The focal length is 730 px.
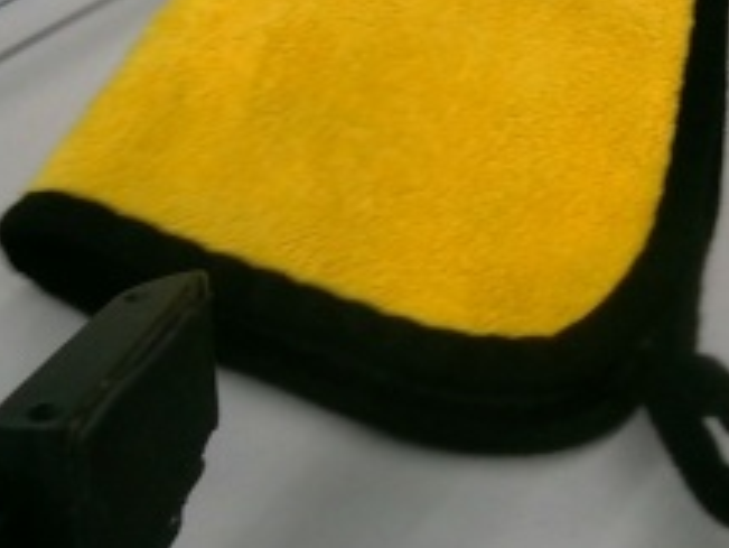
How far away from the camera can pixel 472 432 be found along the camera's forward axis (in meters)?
0.153

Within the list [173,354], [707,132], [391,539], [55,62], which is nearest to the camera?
[173,354]

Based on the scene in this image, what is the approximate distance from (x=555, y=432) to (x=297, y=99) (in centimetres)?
9.8

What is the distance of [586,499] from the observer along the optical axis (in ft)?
0.482

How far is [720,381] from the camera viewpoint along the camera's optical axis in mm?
148

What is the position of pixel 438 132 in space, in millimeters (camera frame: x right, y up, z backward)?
(18, 34, -173)

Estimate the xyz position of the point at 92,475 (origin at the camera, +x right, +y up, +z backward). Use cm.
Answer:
(-2.5, -1.9, -6.9)

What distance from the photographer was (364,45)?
0.187 meters

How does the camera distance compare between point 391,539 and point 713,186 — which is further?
point 713,186

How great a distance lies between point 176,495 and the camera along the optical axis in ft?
0.285

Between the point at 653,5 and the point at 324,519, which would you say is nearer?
the point at 324,519

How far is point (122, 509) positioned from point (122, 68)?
0.134 m

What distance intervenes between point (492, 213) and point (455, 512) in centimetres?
6.4

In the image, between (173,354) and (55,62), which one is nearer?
(173,354)

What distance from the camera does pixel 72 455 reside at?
6.6 cm

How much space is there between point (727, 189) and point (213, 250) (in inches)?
5.13

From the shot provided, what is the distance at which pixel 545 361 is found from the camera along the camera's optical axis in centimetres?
14.3

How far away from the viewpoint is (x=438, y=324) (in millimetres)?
148

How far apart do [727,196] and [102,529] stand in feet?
0.554

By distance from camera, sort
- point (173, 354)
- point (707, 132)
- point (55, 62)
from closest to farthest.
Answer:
1. point (173, 354)
2. point (707, 132)
3. point (55, 62)

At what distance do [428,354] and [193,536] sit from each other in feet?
0.192

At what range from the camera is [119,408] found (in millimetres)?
73

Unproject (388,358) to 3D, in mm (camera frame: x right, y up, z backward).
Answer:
(5, -17, -147)
